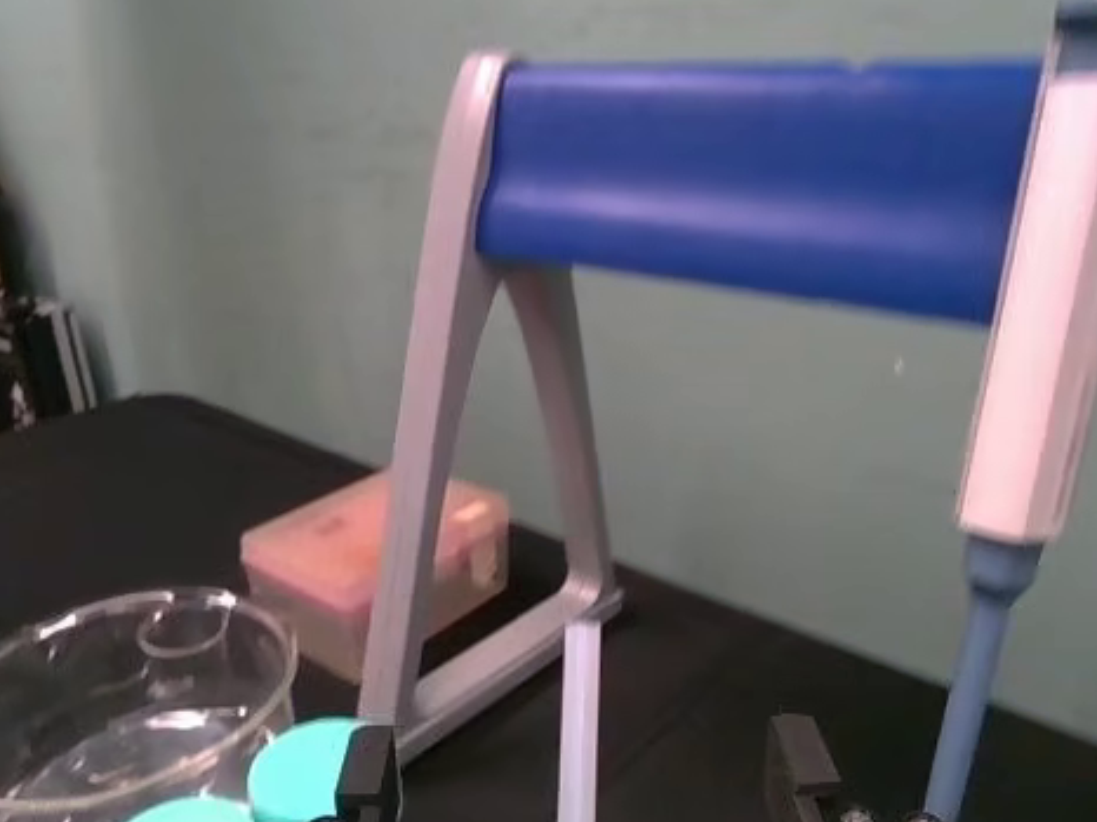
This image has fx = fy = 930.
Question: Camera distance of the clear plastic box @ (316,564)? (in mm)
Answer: The depth of the clear plastic box @ (316,564) is 440 mm.

